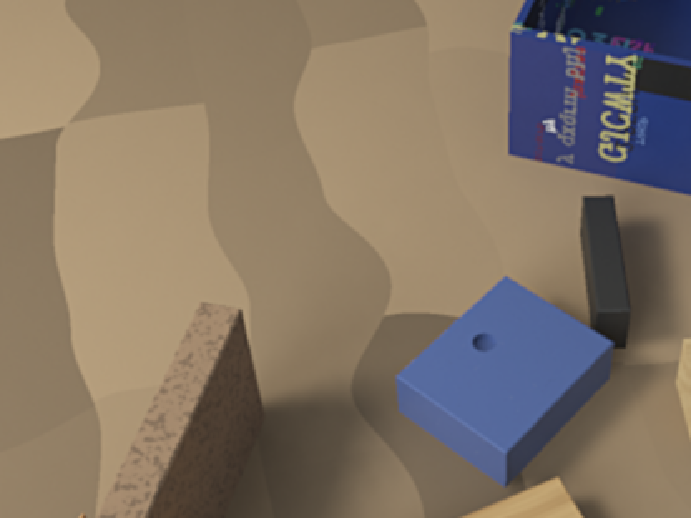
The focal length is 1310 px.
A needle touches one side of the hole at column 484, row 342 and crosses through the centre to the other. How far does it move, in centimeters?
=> ~0.9 centimetres
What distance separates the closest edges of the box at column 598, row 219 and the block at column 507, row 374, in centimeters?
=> ~0.7 centimetres
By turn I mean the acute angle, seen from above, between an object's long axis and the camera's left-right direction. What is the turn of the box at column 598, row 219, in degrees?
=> ~88 degrees
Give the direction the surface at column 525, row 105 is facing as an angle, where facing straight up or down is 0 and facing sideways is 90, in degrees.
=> ~90 degrees
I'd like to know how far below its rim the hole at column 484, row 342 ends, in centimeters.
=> ~0.4 centimetres
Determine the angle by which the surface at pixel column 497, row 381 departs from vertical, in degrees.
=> ~90 degrees
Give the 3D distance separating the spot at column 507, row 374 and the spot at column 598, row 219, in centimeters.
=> ~9.1 centimetres
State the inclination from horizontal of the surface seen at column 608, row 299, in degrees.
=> ~0 degrees
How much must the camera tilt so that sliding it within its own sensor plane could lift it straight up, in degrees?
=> ~48 degrees
